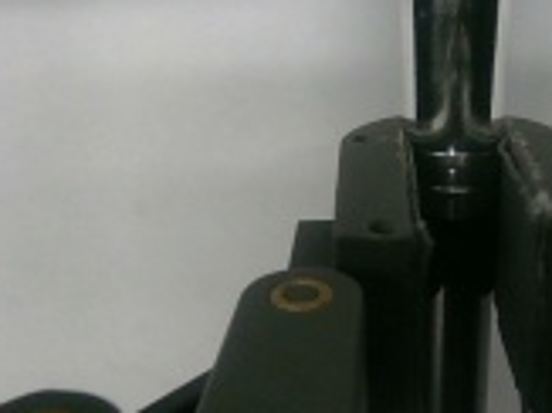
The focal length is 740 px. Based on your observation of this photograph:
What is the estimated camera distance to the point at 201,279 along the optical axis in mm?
143

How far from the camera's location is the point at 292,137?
131 mm

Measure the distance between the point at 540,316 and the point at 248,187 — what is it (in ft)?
0.23

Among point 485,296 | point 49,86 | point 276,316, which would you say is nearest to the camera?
point 276,316

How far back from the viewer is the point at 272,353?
0.07 meters

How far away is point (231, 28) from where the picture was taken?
13.1 cm

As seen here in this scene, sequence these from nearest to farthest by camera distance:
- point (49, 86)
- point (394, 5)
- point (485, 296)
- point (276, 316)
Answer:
1. point (276, 316)
2. point (485, 296)
3. point (394, 5)
4. point (49, 86)

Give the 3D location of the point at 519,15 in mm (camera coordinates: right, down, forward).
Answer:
(39, -31, 114)

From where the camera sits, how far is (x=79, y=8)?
0.457 feet

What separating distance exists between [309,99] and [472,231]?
0.160 ft

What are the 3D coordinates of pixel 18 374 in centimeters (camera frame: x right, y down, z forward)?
(-5.2, 3.4, 16.1)

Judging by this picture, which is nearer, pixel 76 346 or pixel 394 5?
pixel 394 5

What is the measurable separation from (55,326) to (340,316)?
0.10 metres

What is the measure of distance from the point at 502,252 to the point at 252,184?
0.194 ft

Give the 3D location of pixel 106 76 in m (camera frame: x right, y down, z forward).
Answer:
(-0.030, -0.024, 0.140)

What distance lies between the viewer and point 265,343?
0.217 ft

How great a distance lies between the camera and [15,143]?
15.0 centimetres

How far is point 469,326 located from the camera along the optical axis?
0.298ft

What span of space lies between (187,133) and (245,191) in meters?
0.01

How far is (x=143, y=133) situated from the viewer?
14.0 centimetres

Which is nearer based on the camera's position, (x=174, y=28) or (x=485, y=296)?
(x=485, y=296)

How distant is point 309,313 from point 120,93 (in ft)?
0.27

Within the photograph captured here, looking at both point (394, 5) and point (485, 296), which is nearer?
point (485, 296)
